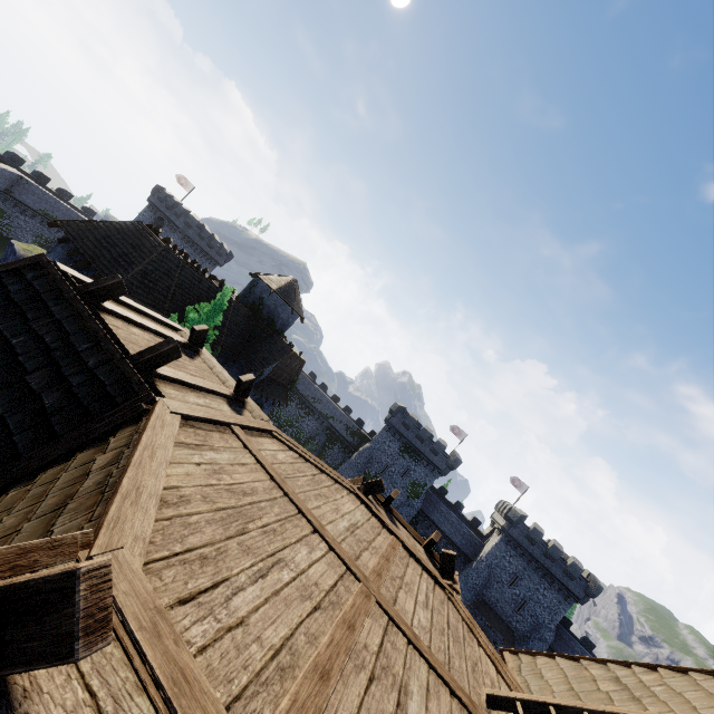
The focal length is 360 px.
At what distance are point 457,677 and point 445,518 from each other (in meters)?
49.3

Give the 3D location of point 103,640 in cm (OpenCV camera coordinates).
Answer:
(-92, 103, 130)

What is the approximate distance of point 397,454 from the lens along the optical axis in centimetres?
4959

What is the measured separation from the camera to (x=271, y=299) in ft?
103

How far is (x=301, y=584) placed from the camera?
331 cm

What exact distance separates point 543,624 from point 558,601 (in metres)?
3.00

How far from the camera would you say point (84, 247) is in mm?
19609

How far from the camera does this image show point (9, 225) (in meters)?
42.6

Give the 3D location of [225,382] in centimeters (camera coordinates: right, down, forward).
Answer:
(-250, 48, 682)

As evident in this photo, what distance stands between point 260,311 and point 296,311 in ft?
10.4

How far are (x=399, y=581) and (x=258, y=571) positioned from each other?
122 inches

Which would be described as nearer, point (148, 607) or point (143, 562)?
point (148, 607)

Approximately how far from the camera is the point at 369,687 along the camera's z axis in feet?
9.34

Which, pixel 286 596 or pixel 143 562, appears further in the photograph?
pixel 286 596

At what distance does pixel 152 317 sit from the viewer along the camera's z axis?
21.8 ft

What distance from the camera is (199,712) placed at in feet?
5.48

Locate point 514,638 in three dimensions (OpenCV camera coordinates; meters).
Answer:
(18.01, 32.13, 40.72)

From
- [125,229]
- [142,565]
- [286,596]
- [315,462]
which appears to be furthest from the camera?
[125,229]

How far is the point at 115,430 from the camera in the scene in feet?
12.1

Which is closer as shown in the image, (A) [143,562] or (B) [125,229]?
(A) [143,562]

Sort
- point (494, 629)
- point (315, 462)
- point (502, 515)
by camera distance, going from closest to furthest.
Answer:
point (315, 462)
point (494, 629)
point (502, 515)

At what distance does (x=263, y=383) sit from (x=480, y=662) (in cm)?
2639

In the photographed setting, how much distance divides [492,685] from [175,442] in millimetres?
5111
